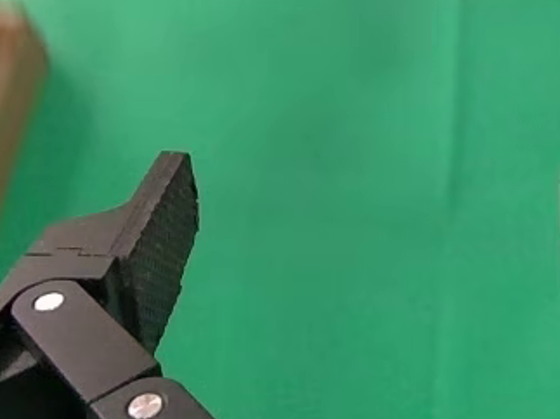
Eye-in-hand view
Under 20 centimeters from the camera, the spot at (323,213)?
nope
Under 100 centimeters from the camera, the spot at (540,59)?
yep
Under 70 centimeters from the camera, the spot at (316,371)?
yep
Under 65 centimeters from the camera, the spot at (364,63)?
yep
